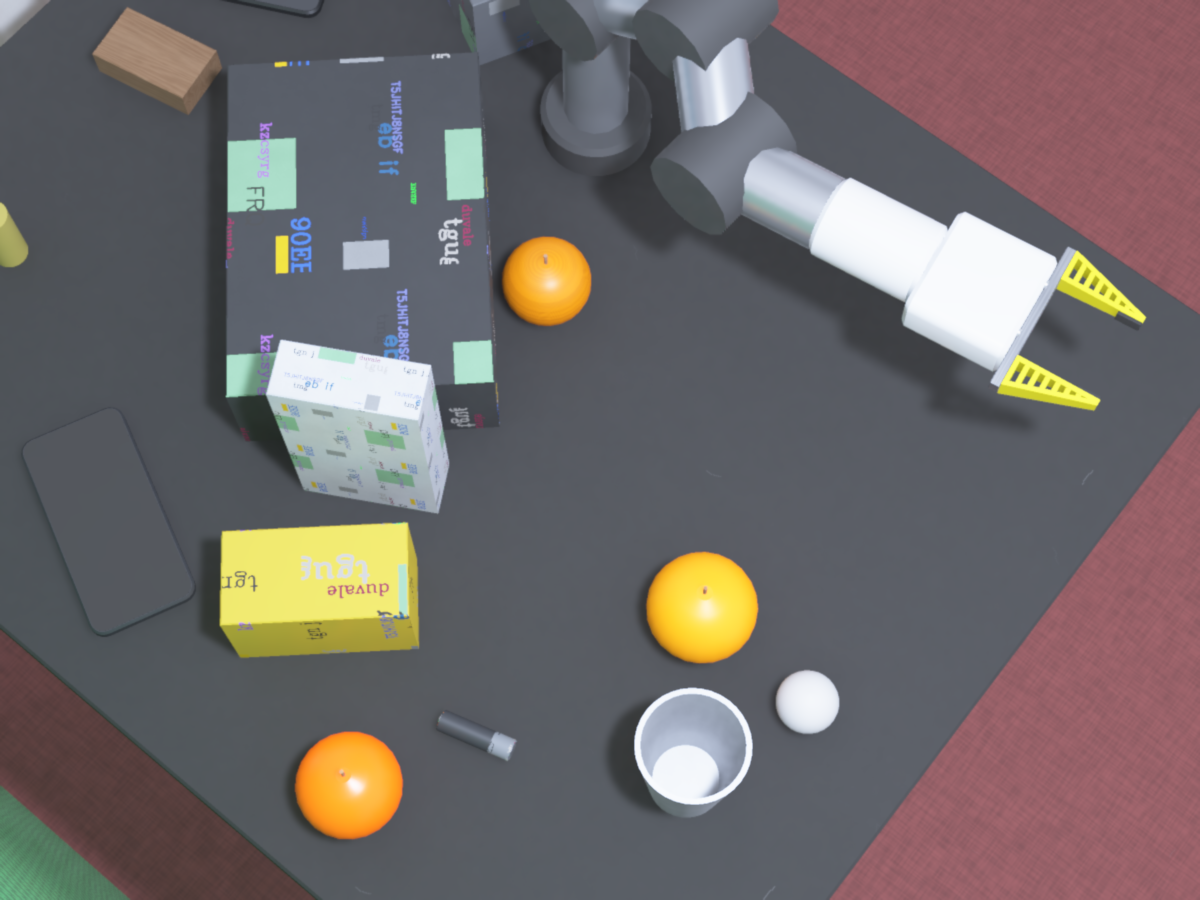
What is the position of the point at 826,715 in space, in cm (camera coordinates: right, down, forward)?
(14.2, 16.6, 122.1)

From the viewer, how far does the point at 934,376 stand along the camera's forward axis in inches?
52.79

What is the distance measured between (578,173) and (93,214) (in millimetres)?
345

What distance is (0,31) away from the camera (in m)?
1.592

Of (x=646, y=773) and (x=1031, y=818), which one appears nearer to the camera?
(x=646, y=773)

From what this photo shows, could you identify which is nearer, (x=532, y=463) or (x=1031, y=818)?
(x=532, y=463)

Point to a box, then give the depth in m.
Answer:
(319, 590), 1.203 m

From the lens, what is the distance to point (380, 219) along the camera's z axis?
129.3 centimetres

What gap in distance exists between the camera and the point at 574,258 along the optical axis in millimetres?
1316

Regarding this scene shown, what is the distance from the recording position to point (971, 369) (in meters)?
1.343

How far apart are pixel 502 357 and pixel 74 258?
0.311 m

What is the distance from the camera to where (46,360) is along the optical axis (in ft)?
4.401

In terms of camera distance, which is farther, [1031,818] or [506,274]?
[1031,818]

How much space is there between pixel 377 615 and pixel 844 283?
0.413 meters

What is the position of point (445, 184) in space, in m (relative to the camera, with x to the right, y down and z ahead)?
(-0.103, -0.177, 1.303)

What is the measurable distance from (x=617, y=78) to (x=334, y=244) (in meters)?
0.220

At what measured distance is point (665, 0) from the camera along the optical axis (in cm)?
114.2

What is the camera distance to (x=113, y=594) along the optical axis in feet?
4.175
